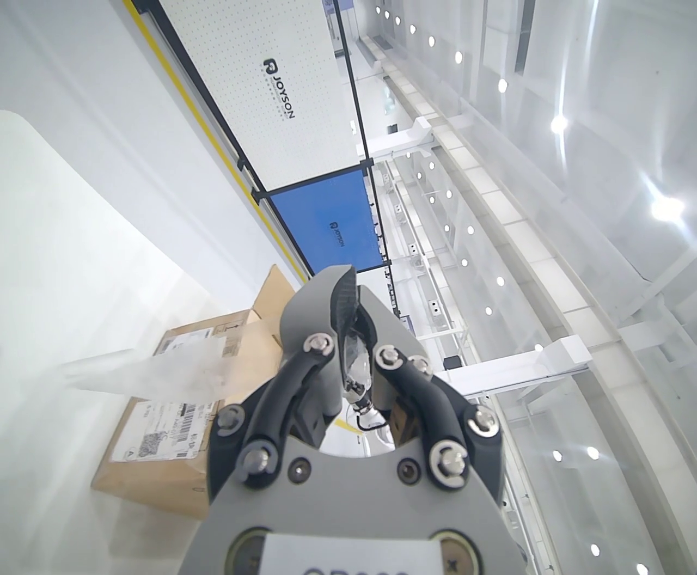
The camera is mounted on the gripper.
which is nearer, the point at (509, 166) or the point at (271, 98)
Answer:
The point at (271, 98)
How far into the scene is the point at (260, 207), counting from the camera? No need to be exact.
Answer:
About 254 centimeters
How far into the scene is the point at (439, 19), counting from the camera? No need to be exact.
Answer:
About 564 centimeters
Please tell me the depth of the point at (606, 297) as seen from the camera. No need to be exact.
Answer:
About 422 centimeters
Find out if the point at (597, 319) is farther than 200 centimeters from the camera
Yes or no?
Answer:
Yes
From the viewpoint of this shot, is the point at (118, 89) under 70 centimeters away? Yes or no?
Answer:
No
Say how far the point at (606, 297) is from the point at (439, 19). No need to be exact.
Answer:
About 702 centimeters
